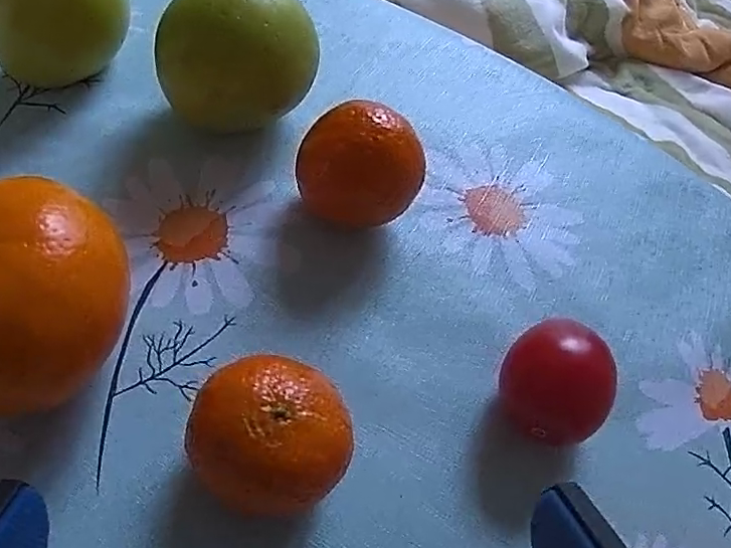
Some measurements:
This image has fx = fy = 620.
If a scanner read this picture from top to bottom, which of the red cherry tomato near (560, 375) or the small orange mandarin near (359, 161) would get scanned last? the red cherry tomato
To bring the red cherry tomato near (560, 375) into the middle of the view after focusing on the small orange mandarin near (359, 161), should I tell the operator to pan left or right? right
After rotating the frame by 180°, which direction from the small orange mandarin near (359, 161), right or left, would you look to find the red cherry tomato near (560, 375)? left
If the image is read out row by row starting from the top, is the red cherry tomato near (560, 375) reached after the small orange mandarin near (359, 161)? yes
